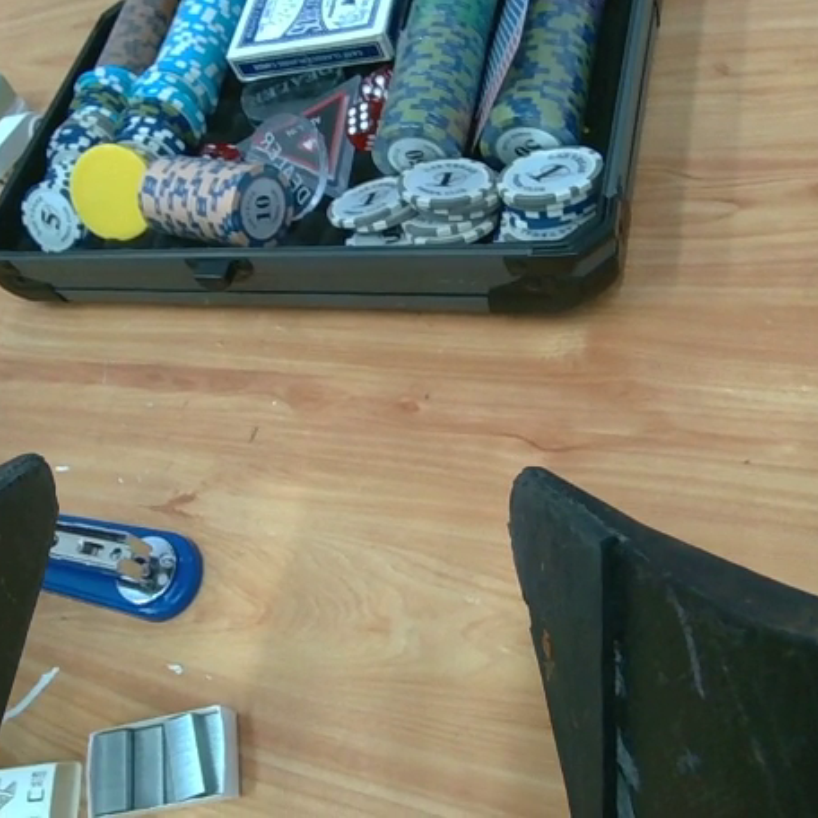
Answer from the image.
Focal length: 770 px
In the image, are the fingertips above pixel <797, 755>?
yes
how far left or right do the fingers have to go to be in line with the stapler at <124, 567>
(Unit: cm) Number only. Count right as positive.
-6.8
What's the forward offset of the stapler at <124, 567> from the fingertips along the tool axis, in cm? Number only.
5.7
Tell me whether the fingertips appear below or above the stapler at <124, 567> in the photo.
above
